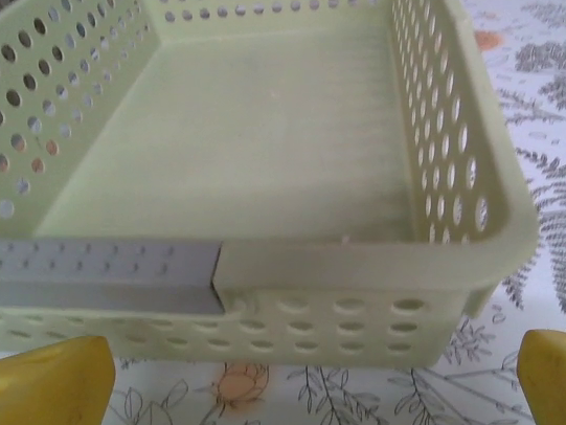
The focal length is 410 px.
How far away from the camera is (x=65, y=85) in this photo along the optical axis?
0.804 ft

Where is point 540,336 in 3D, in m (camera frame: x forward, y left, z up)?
(0.083, -0.054, -0.026)

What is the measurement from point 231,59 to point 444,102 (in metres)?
0.210

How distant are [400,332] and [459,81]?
81mm

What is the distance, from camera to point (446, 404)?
13.5 centimetres

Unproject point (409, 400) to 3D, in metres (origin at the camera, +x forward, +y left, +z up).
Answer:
(0.138, -0.043, -0.064)

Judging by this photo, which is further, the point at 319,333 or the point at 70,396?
the point at 319,333

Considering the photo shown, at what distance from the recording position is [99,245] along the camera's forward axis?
91 mm

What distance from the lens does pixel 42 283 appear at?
3.52 inches

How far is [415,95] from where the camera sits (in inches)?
7.82

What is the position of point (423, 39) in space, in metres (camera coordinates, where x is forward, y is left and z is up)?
(0.186, -0.066, 0.082)

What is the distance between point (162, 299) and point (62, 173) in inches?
7.38

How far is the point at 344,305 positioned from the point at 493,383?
0.242 ft

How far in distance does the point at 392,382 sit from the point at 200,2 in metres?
0.318

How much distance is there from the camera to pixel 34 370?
78 millimetres

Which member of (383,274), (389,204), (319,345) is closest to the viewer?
(383,274)

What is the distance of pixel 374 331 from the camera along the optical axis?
0.384ft

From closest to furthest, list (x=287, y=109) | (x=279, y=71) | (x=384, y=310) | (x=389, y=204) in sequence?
1. (x=384, y=310)
2. (x=389, y=204)
3. (x=287, y=109)
4. (x=279, y=71)

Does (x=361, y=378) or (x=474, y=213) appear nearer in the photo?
(x=474, y=213)

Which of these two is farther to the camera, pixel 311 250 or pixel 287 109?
pixel 287 109

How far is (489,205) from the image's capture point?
0.308ft

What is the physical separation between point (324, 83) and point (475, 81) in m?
0.168

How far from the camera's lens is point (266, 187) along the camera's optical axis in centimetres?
21.5
